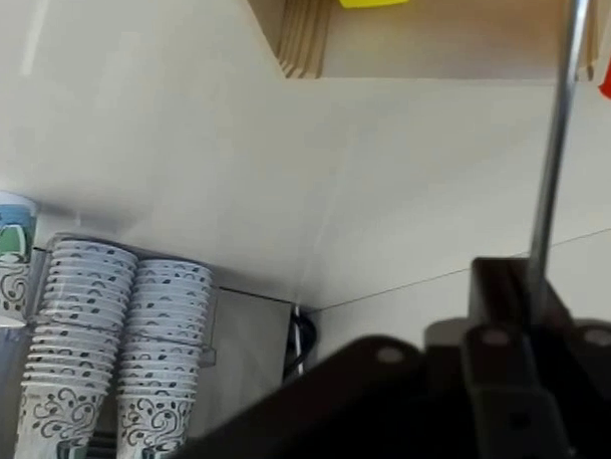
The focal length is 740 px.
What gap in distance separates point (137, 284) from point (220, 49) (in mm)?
511

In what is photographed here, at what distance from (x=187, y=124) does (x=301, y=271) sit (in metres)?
0.394

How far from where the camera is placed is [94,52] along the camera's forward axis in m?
0.447

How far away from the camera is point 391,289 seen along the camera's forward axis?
35.64 inches

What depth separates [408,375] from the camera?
0.376 feet

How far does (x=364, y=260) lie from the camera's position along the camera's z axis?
806 mm

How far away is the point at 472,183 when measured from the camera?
55.3 centimetres

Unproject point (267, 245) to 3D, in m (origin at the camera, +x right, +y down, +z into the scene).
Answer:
(-0.040, 0.017, 0.795)

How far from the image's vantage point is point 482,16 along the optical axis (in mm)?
296

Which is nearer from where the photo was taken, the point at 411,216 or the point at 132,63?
the point at 132,63

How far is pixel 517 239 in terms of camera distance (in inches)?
26.34

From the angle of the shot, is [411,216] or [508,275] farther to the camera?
[411,216]

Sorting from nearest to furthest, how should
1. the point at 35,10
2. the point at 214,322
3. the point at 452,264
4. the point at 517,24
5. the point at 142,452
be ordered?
1. the point at 517,24
2. the point at 35,10
3. the point at 452,264
4. the point at 142,452
5. the point at 214,322

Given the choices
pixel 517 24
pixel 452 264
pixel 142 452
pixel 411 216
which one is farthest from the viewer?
pixel 142 452

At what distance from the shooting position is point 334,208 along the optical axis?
2.139 ft

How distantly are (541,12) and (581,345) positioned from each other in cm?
20.6

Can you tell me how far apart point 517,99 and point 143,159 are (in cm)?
31.0

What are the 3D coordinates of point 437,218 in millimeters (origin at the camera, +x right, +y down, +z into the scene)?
(117, -10, 643)

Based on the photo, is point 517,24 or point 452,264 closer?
point 517,24

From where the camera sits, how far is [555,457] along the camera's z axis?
0.088 m

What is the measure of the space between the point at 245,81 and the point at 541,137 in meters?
0.192

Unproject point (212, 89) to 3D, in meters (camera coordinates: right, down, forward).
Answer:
(-0.058, -0.088, 0.470)

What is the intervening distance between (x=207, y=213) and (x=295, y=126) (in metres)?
0.236
